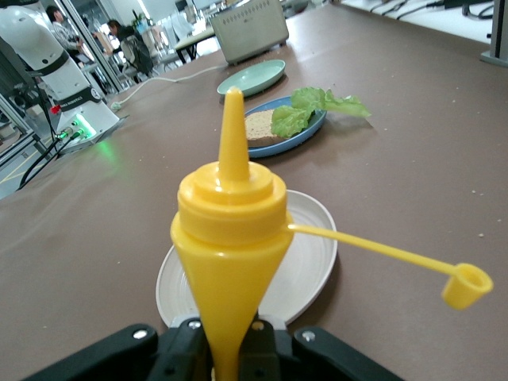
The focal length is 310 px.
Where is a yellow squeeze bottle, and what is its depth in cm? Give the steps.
Location: (232, 238)
Endpoints: (176, 215), (283, 256)
Size in the image = sqrt((283 - 176)^2 + (256 - 215)^2) = 115 px
Actual size ≈ 3.8 cm
Distance from the camera = focal length * actual size / size in the image = 310 * 3.8 / 115 = 10.2 cm
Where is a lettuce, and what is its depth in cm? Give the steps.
Location: (290, 121)
Endpoints: (272, 118), (355, 96)
Size in the image = sqrt((355 - 272)^2 + (118 - 96)^2) = 86 px
Actual size ≈ 14.1 cm
Distance from the camera = focal length * actual size / size in the image = 310 * 14.1 / 86 = 50.8 cm
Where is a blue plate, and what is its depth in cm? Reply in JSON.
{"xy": [316, 121], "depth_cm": 49.9}
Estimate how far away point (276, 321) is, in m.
0.140
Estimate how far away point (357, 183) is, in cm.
37.9
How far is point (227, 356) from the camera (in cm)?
11.5
